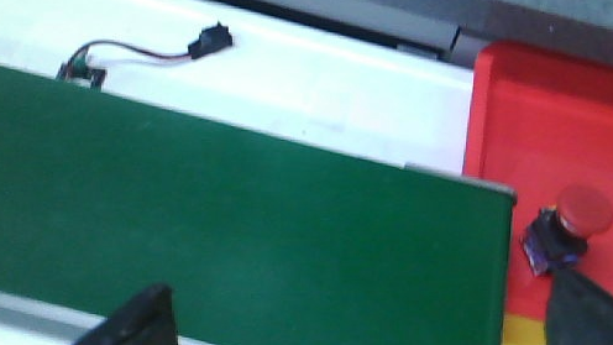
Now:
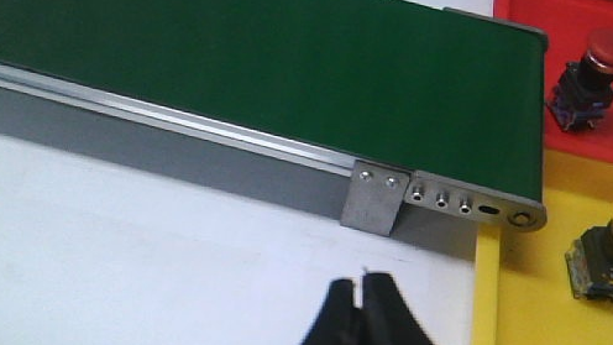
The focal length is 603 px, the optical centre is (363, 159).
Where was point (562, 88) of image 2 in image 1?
[535, 233]
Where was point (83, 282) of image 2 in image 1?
out of view
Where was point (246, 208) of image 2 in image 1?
out of view
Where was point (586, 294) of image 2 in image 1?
out of view
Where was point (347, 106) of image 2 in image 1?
[293, 302]
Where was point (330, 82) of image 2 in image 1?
[277, 269]
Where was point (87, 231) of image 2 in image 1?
out of view
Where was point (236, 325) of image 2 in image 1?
out of view
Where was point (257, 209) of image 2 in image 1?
out of view
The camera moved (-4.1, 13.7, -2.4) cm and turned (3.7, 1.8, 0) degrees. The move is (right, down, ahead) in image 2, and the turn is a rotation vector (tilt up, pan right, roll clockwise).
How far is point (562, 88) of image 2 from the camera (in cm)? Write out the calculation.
Match in image 1: (535, 233)
Lens distortion: small
Without the rotation = (535, 233) rotated by (-3.7, -1.8, 0) degrees = (516, 272)
Parallax in y = 272 - 88 = 184 px
Pixels from centre = 272 - 159 = 113 px
Depth = (focal length * move down - pixels from centre * move ahead) / parallax = (603 * 13.7 - 113 * (-2.4)) / 184 = (8261.1 - (-271.2)) / 184 = 8532.3 / 184 = 46.4 cm
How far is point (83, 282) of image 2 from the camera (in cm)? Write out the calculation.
Match in image 1: out of view, so can't triangulate
Depth: about 35.0 cm
